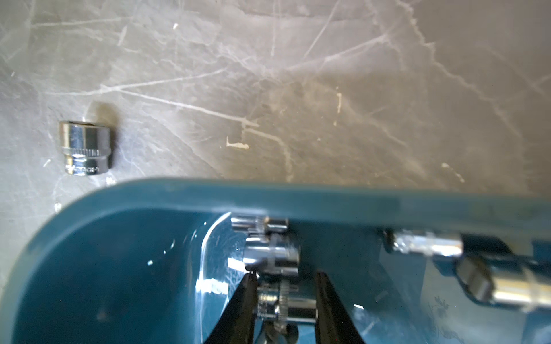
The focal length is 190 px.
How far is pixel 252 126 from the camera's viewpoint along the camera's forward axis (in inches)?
4.08

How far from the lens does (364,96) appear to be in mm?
95

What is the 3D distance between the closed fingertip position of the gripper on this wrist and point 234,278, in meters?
0.026

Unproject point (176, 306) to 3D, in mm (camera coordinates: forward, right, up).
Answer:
(102, -54, -66)

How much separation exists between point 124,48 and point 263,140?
97 millimetres

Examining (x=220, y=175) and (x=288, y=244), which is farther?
(x=220, y=175)

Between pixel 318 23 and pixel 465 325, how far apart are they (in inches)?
6.02

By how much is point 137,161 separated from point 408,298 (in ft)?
0.531

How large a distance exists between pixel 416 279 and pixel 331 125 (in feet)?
0.263

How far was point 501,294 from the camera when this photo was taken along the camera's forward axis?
7.4cm

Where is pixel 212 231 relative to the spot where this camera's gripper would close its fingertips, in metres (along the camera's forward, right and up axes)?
(0.007, -0.036, 0.021)

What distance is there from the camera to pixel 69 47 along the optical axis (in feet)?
0.386

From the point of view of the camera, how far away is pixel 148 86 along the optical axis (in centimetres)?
11.1

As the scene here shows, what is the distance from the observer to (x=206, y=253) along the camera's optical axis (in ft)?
0.341

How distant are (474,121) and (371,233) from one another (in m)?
0.066

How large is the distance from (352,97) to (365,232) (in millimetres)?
62

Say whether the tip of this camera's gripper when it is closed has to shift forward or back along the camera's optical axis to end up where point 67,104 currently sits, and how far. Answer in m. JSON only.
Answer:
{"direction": "forward", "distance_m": 0.025}

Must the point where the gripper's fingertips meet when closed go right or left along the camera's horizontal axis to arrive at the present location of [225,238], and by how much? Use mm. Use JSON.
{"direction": "left", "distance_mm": 29}

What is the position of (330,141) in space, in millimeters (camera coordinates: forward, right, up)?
(98, 26, 15)

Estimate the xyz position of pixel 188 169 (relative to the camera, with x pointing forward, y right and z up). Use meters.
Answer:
(0.111, -0.052, 0.001)

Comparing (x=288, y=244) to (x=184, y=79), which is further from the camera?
(x=184, y=79)

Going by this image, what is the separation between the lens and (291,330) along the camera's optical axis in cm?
8.8

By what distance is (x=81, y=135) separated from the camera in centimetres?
9.9

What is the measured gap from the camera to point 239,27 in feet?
0.334
